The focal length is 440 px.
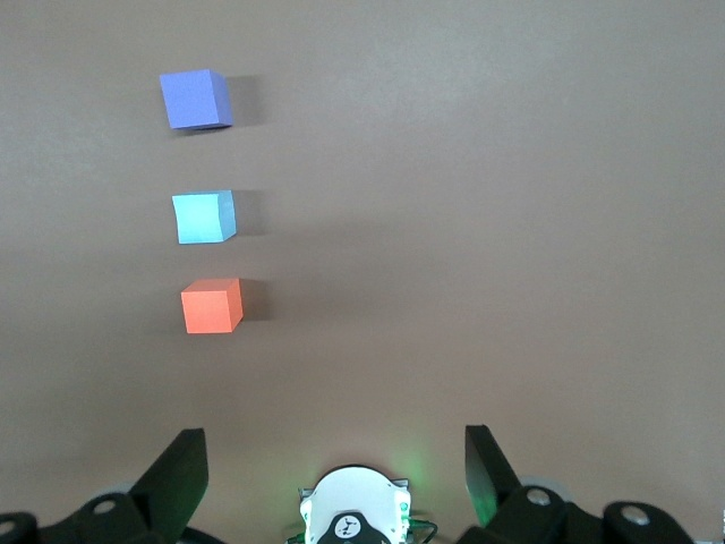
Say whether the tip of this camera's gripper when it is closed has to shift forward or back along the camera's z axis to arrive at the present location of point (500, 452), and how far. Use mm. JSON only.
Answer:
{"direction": "back", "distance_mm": 38}

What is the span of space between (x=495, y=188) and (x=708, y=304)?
1.225ft

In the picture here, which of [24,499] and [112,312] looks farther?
[24,499]

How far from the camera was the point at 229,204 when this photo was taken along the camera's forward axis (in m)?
0.588

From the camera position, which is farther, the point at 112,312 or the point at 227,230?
the point at 112,312

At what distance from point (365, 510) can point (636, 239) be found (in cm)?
56.2

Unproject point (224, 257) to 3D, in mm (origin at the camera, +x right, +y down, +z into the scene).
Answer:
(-202, -23, 629)

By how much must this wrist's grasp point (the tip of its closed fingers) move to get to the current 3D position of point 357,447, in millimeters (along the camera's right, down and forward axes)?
(-2, 226, 558)

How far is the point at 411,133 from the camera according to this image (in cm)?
57.9

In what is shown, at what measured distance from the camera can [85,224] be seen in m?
0.615

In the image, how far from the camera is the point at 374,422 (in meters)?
0.707

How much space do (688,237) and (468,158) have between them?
1.111ft

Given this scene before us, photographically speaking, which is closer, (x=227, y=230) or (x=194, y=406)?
(x=227, y=230)

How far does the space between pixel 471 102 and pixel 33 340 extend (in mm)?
732

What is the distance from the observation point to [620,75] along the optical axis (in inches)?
21.92

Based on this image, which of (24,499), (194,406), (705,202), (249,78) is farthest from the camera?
(24,499)

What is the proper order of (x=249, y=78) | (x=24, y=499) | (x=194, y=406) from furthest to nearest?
(x=24, y=499)
(x=194, y=406)
(x=249, y=78)

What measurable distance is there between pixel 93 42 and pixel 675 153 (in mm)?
773

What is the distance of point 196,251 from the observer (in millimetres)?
626

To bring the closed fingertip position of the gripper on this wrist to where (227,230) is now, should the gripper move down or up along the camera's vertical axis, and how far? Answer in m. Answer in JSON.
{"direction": "up", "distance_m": 0.116}

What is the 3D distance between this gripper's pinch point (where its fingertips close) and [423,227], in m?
0.477

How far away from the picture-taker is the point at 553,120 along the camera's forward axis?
0.573m

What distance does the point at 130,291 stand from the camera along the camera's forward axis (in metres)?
0.644

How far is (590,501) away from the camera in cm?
75.2

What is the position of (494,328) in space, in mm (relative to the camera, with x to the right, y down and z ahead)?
(194, 82, 659)

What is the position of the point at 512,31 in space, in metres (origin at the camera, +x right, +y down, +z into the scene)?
(0.184, -0.303, 0.542)

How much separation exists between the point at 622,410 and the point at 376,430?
0.398 meters
